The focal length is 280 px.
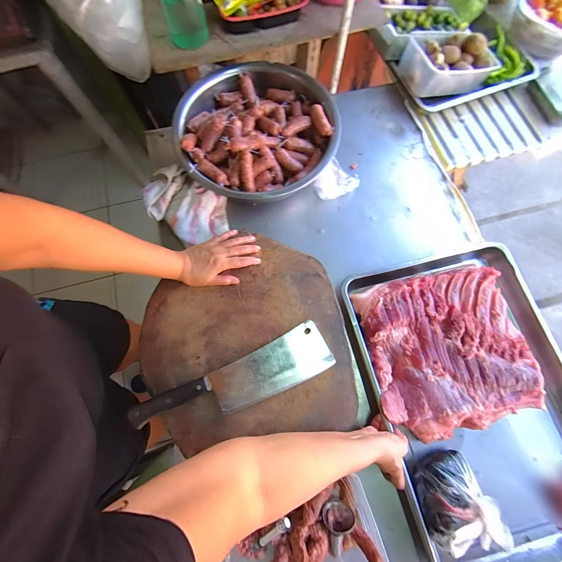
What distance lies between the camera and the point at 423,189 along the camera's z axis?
72.2 cm

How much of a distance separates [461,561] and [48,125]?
2.28 m

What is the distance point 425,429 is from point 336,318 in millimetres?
277

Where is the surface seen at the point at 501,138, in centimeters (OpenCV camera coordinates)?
(62.5, -40.4, 78.6)

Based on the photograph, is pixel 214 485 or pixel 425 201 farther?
pixel 425 201

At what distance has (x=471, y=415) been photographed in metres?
0.53

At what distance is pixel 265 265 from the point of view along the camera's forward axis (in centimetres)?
57.5

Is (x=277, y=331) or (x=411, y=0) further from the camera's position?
(x=411, y=0)

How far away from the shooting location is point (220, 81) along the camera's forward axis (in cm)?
69.0

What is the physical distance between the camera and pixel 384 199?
722 millimetres

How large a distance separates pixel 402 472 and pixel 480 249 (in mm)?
494

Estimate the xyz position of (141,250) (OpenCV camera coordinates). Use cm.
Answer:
(-23.0, -5.0, 45.8)

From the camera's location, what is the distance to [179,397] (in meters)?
0.48

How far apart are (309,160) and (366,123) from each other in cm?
27.4

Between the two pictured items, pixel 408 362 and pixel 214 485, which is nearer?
pixel 214 485

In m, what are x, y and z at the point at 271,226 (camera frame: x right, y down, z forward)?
(-0.024, -0.141, 0.711)

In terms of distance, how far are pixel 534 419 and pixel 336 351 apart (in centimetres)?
43.8

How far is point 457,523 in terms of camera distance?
1.532 feet

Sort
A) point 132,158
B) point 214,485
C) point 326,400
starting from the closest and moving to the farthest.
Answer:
point 214,485, point 326,400, point 132,158

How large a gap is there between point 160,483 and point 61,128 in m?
1.93

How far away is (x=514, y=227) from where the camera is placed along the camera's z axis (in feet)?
5.00

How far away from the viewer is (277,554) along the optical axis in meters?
0.48

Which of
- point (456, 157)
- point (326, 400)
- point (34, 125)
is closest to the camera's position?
point (326, 400)
